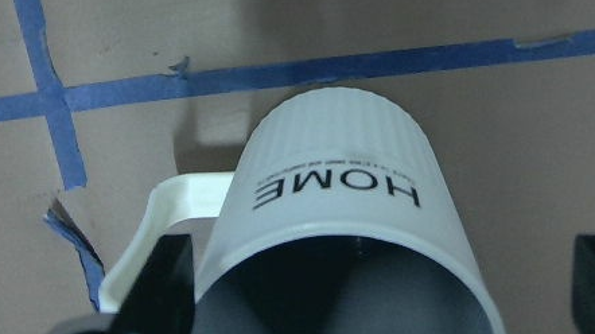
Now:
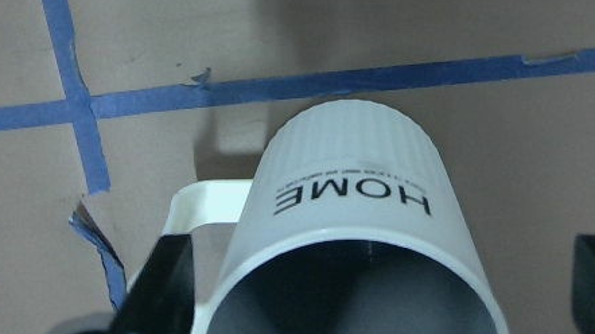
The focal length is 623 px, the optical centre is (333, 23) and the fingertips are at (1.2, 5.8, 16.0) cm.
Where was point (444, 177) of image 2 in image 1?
[435, 166]
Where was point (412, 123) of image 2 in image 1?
[401, 110]
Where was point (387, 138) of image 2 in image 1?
[373, 126]
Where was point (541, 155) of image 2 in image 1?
[535, 142]
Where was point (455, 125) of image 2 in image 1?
[445, 112]
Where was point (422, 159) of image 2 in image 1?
[410, 148]
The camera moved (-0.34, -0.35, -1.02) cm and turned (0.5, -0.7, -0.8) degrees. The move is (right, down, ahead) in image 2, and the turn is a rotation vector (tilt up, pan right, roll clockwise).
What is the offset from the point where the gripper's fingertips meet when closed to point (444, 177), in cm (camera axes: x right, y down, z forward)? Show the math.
Same point in image 1: (435, 166)
Lens distortion: small
Corrected for the turn = (435, 166) rotated by (-0.5, 0.7, 0.8) degrees = (441, 174)
Shift in x = 441 - 444 = -3 px, too small to triangulate
Depth by eye ≈ 21.0 cm
Right of the camera = (x - centre x) × depth / focal length = (444 - 333) × 21.0 / 623 = 3.7 cm
Down from the camera = (y - centre y) × depth / focal length = (177 - 23) × 21.0 / 623 = 5.2 cm
Offset = (right, down, depth) - fingertips = (3.7, 5.2, 21.0) - (1.2, 5.8, 16.0) = (2.5, -0.6, 5.0) cm
Is that point where the fingertips would close? no
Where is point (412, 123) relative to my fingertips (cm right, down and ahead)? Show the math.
Same point in image 1: (401, 110)
Lens distortion: small
Corrected for the turn = (401, 110) rotated by (-0.5, 0.7, 0.8) degrees = (408, 117)
Shift in y = 117 - 123 = -6 px, too small to triangulate
Depth by eye ≈ 24.4 cm
Right of the camera = (x - centre x) × depth / focal length = (412 - 333) × 24.4 / 623 = 3.1 cm
Down from the camera = (y - centre y) × depth / focal length = (123 - 23) × 24.4 / 623 = 3.9 cm
Offset = (right, down, depth) - fingertips = (3.1, 3.9, 24.4) - (1.2, 5.8, 16.0) = (1.9, -1.9, 8.4) cm
Is that point where the fingertips would close? no
